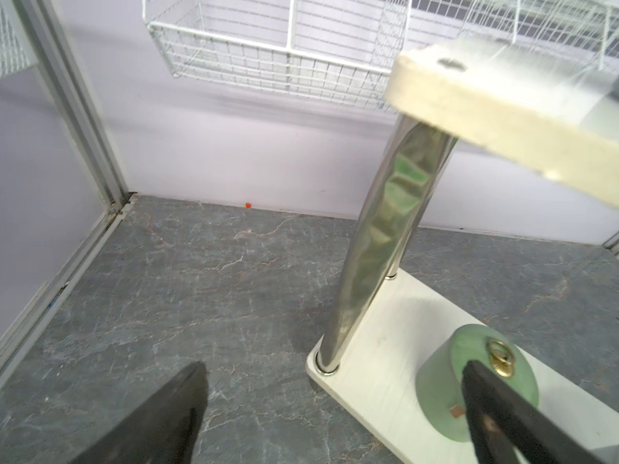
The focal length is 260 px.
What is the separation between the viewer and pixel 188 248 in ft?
1.493

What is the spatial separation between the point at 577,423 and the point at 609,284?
44.8cm

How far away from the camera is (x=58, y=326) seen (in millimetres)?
353

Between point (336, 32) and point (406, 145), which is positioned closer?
point (406, 145)

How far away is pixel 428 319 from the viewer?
34.4cm

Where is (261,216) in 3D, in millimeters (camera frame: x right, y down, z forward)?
(-94, -29, 528)

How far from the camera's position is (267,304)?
1.327 feet

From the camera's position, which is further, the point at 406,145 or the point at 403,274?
the point at 403,274

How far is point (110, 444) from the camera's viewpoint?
2.58 inches

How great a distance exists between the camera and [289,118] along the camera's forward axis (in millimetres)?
448

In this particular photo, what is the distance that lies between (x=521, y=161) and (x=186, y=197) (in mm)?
559

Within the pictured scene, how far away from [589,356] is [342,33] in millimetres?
632

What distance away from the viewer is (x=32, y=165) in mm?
386

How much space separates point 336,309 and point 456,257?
0.424 metres

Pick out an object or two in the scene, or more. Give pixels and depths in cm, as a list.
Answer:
- olive green canister (448,386): 22.8 cm

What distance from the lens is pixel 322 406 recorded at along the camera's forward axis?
322mm

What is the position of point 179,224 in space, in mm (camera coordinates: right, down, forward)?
(-232, -14, 489)
